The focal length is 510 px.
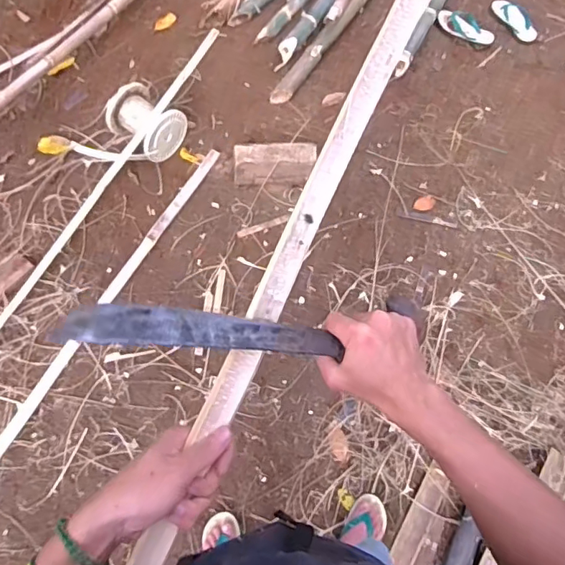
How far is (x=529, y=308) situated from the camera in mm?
1670

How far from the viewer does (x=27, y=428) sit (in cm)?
148.2

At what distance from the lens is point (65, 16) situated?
219.5cm

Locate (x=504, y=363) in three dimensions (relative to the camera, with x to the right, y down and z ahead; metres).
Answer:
(0.689, 0.250, 1.582)

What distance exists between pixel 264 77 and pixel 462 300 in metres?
1.119

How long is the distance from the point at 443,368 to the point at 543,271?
0.534 m

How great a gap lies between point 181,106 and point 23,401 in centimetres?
116.4

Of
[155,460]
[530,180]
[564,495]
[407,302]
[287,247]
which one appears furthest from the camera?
[530,180]

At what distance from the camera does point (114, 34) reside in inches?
79.82

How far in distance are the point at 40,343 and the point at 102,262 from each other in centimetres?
31.6

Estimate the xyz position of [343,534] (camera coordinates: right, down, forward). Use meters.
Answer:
(0.165, 0.679, 1.374)

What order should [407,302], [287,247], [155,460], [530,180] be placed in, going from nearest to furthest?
[155,460] < [287,247] < [407,302] < [530,180]

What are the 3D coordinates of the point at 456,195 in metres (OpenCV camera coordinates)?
(0.622, -0.311, 1.823)

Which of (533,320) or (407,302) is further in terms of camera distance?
(533,320)

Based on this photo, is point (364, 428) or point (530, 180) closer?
point (364, 428)

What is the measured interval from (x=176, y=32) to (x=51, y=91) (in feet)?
1.782

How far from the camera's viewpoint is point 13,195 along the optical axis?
1758 millimetres

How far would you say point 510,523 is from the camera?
43.7 centimetres

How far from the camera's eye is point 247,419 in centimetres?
150.7

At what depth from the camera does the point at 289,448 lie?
1483 mm

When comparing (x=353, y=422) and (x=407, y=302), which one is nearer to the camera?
(x=407, y=302)

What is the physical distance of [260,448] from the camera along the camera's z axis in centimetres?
148.2

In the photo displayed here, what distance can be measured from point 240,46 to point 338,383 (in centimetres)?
182.6
